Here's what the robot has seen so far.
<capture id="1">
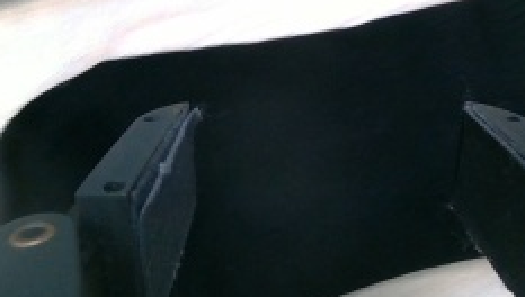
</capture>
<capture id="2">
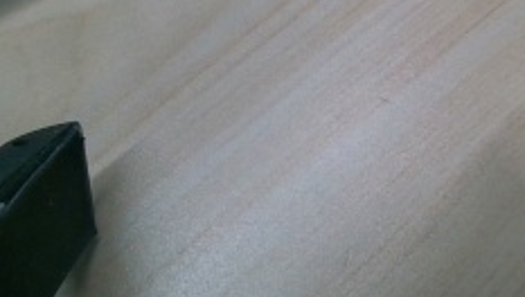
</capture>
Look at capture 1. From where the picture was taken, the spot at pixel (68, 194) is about 0.140 m away.
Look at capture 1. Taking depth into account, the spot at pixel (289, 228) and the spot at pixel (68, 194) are 0.065 m apart.
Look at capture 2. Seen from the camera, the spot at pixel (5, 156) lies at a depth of 0.072 m.
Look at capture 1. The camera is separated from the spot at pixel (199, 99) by 0.156 m.
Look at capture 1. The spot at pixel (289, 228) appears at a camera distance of 0.153 m.
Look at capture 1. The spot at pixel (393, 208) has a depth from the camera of 0.158 m.
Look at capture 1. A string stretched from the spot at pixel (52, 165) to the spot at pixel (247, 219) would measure 0.059 m.
